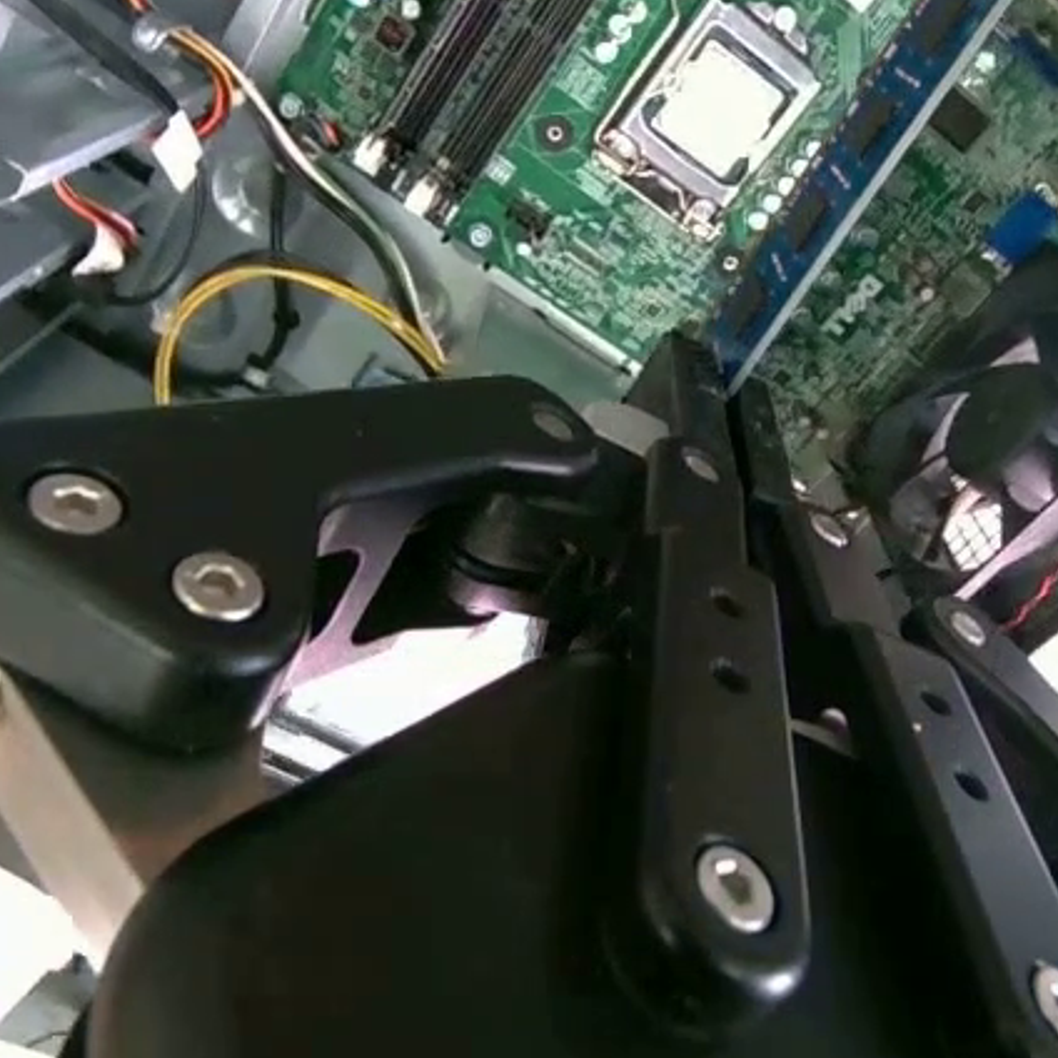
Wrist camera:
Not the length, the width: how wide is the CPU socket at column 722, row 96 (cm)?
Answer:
5
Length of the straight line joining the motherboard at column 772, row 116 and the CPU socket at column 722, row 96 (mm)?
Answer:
18
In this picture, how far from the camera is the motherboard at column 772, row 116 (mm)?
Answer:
320
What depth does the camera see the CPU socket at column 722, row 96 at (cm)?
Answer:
32
